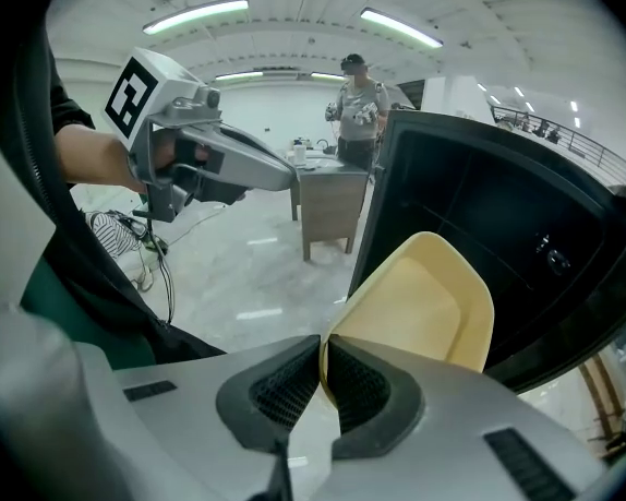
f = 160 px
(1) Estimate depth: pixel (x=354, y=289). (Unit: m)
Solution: About 0.51 m from the camera.
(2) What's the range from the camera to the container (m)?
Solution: Close to 0.15 m.
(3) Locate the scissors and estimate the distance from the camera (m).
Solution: I can't see the scissors here.
